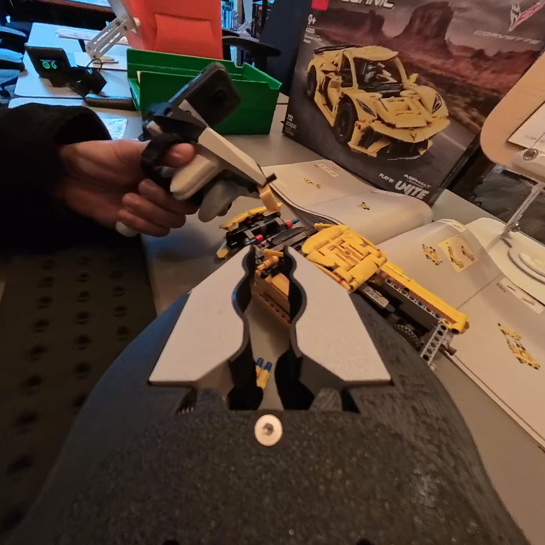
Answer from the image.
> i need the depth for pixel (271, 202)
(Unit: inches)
About 6.4 inches from the camera.
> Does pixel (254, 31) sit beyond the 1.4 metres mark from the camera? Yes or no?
yes
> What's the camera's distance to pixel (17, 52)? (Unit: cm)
Maybe 172.0 centimetres.
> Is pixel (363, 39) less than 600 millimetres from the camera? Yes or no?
yes
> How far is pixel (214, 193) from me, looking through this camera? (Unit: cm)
Pixel (214, 193) sits about 20.8 centimetres away.
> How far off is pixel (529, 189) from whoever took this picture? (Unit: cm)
257.2 centimetres.
